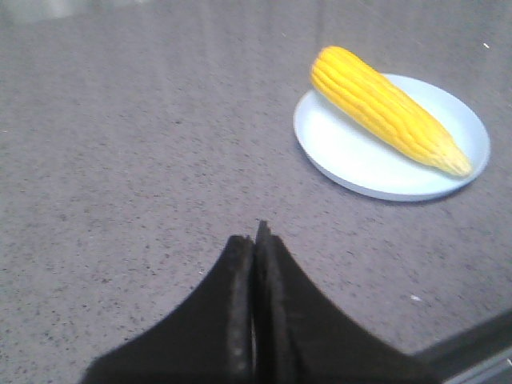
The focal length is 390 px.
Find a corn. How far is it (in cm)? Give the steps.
Position in the image: (350, 84)
Endpoints: (316, 58), (469, 173)
Apparent size = √((469 − 316)² + (173 − 58)²) = 191 px
Real size ≈ 18.5 cm
Depth = focal length × real size ÷ apparent size = 390 × 18.5 ÷ 191 = 37.8 cm
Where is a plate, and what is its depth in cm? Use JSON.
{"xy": [346, 152], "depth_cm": 39.0}
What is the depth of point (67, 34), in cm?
59.9
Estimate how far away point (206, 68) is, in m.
0.52
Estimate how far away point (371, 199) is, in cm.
35.1
